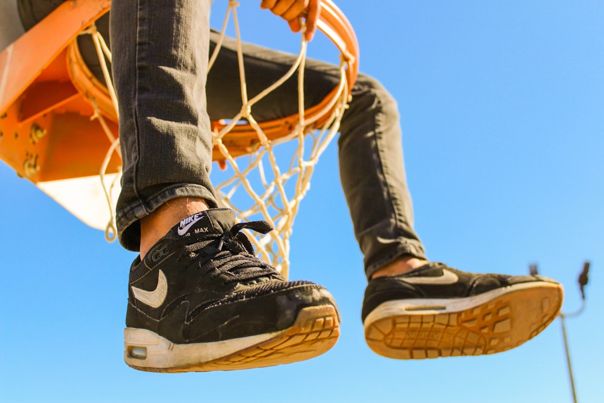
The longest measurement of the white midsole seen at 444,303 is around 30 centimetres.
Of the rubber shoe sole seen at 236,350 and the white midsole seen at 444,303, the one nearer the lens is the rubber shoe sole.
